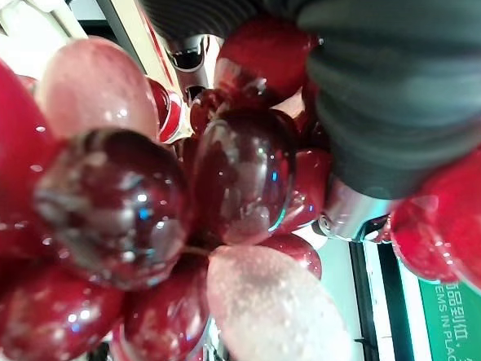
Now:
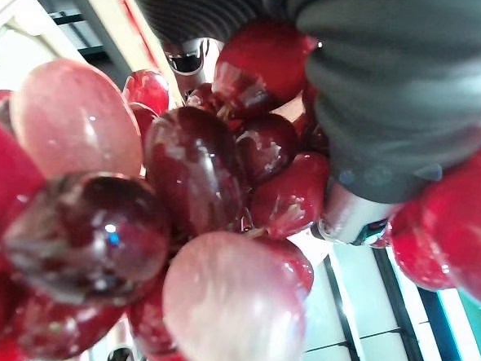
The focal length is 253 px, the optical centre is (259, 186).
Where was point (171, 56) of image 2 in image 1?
on the gripper
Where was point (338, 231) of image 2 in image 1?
on the gripper
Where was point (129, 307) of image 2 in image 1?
on the gripper
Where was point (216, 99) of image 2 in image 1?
on the gripper
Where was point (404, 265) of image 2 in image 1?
on the gripper
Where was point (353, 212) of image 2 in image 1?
on the gripper
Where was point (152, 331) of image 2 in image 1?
on the gripper
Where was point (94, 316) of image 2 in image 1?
on the gripper
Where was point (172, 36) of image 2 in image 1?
on the gripper
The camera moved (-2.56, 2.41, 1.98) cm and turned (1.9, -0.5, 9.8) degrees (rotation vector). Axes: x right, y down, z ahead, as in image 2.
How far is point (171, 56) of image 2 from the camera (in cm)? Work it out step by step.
In image 1: it moves with the camera, so can't triangulate
Depth by eye ≈ 9.7 cm
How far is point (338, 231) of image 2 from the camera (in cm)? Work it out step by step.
In image 1: it moves with the camera, so can't triangulate
Depth by eye ≈ 7.6 cm
